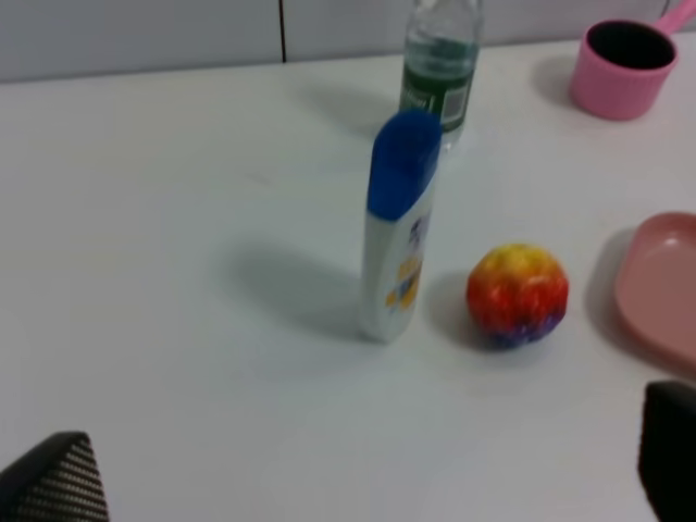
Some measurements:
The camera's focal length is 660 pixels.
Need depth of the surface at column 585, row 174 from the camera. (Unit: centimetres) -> Around 58.5 cm
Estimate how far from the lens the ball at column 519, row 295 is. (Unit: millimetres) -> Around 421 mm
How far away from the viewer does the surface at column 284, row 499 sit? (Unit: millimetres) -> Around 385 mm
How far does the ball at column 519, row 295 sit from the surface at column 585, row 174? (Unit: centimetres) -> Around 21.6 cm
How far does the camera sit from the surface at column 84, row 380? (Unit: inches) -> Around 16.9 in
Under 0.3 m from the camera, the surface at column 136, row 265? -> No
